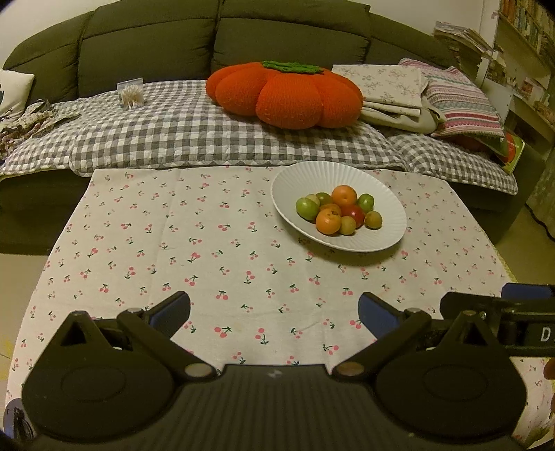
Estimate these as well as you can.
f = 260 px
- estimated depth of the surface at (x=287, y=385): 0.054 m
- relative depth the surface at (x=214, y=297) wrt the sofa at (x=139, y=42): -0.383 m
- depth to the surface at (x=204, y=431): 0.038 m
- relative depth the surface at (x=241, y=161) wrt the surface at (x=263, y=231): 0.110 m
